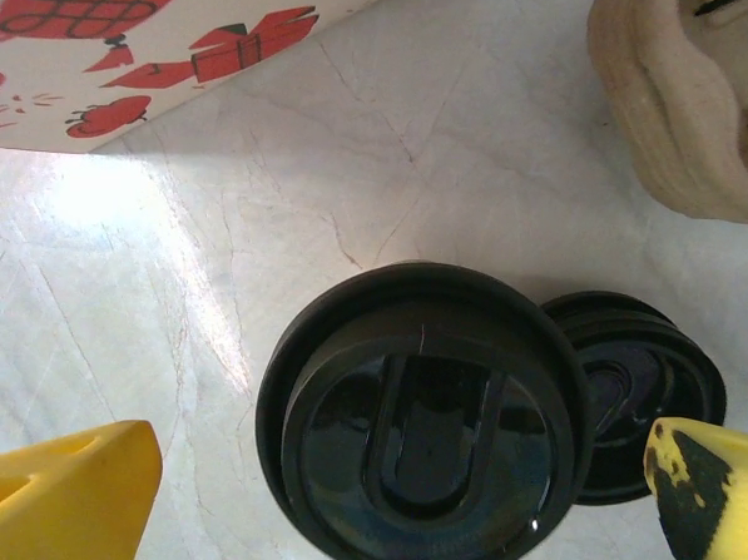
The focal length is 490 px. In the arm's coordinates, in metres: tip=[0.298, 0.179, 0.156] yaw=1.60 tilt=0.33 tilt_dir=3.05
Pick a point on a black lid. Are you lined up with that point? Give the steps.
Black lid: at (424, 434)
Where the gripper would land: (399, 403)
Error right in the picture ≈ 0.006 m
Error up in the picture ≈ -0.008 m
Picture right, in the arm's axes = (cos(yaw), sin(yaw)) = (cos(1.60), sin(1.60)) = (-0.029, 1.000)
Picture up, in the arm's axes = (-sin(yaw), cos(yaw)) = (-1.000, -0.029)
Move = error right · picture right + error up · picture up = 0.006 · (-0.029, 1.000) + (-0.008) · (-1.000, -0.029) = (0.008, 0.006) m
Target = tip + move = (0.298, 0.179) + (0.008, 0.006) = (0.306, 0.185) m
Length of the move = √(0.008² + 0.006²) = 0.010 m
Lined up (within 0.02 m)? 0.010 < 0.02, so yes
